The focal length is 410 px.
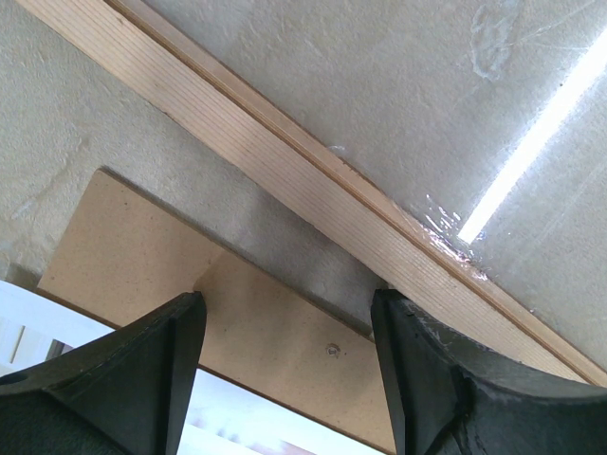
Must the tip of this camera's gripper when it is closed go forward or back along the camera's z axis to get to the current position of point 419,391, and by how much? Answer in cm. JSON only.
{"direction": "back", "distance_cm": 4.8}

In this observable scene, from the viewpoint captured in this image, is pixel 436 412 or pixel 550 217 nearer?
pixel 436 412

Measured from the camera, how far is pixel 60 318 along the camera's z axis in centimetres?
15.7

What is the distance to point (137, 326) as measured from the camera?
105 millimetres

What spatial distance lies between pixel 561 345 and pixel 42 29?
210 mm

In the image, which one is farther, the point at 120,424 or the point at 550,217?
the point at 550,217

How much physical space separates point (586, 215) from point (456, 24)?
3.06 inches

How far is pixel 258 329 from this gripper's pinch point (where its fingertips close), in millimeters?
19

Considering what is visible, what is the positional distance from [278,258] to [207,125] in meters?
0.054

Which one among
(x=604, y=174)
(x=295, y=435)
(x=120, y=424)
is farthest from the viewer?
(x=295, y=435)

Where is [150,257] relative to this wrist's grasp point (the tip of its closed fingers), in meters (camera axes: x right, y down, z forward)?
(-0.051, -0.016, 0.001)

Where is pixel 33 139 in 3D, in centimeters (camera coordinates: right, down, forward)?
(-9.2, -3.0, 14.0)

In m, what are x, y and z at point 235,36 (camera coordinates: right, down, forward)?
(-0.021, -0.059, 0.126)

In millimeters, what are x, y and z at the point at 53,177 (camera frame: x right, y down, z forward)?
(-88, -17, 144)

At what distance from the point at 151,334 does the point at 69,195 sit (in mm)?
75

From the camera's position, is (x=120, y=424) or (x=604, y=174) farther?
(x=604, y=174)

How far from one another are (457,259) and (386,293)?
1.12 inches

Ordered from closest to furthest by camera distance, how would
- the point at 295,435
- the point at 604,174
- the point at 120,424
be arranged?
1. the point at 120,424
2. the point at 604,174
3. the point at 295,435

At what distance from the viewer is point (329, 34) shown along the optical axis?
0.124 metres

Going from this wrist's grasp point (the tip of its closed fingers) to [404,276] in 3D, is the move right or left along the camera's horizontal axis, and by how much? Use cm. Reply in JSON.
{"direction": "right", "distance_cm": 3.9}

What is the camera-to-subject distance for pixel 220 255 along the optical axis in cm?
14.7

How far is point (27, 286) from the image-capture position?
15.9 cm

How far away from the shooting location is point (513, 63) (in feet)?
0.403

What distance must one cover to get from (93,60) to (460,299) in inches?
5.71

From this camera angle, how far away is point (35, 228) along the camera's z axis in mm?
151

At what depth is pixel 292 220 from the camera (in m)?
0.143

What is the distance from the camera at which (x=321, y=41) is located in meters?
0.125
